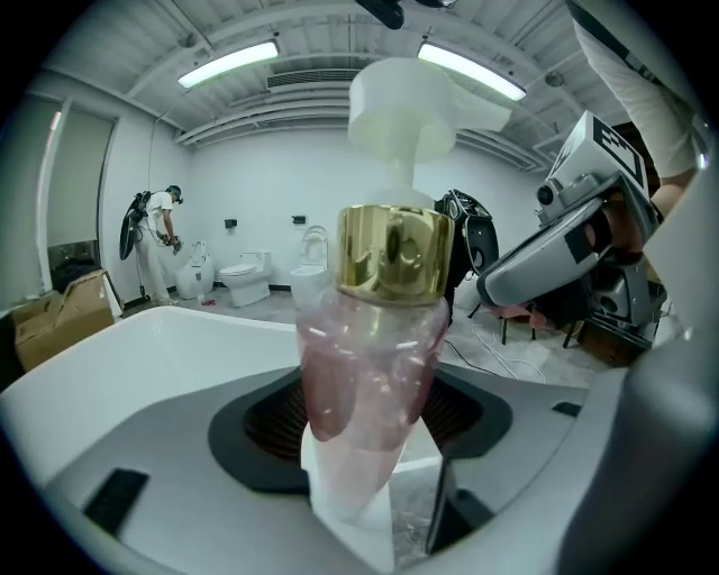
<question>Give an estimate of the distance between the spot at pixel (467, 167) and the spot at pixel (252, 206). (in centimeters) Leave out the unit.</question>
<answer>332.4</answer>
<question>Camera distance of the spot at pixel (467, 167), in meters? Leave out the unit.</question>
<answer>2.058</answer>
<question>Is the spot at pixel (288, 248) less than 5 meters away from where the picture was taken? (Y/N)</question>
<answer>Y</answer>
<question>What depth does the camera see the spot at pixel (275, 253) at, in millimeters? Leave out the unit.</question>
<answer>2306</answer>
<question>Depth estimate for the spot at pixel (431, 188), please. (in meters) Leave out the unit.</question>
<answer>2.146</answer>
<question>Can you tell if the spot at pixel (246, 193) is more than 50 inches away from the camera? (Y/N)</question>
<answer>Y</answer>
